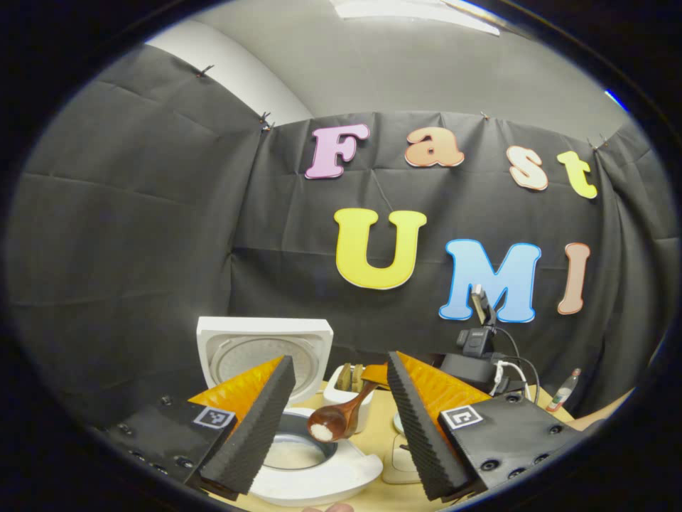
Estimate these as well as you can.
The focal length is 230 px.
camera-to-pixel (351, 97) distance: 210.7 cm.
pixel (396, 328) z distance from camera: 78.9 cm.
farther of pixel (344, 179) and pixel (416, 213): Pixel (344, 179).
